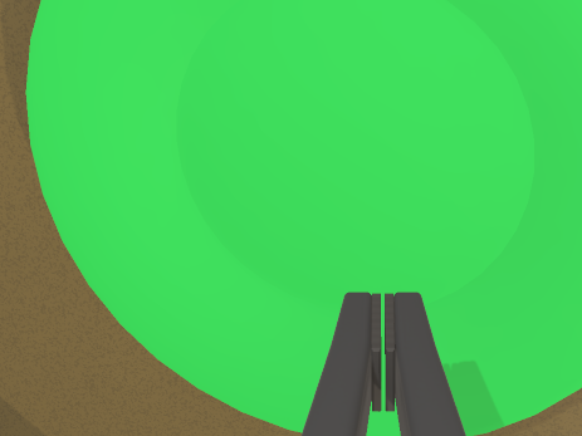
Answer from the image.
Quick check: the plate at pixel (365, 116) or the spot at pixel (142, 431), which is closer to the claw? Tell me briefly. The plate is nearer.
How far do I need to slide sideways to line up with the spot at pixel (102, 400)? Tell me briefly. About 11.6 cm to the left, I think.
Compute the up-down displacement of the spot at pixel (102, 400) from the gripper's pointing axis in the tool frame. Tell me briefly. Estimate: 11.3 cm down.
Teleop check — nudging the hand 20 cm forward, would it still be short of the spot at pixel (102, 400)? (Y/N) N
